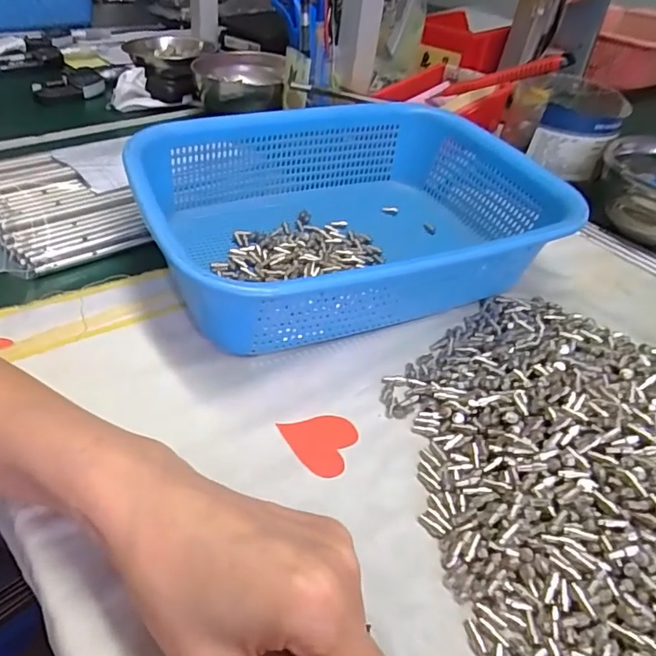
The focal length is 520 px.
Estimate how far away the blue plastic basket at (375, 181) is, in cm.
37.5
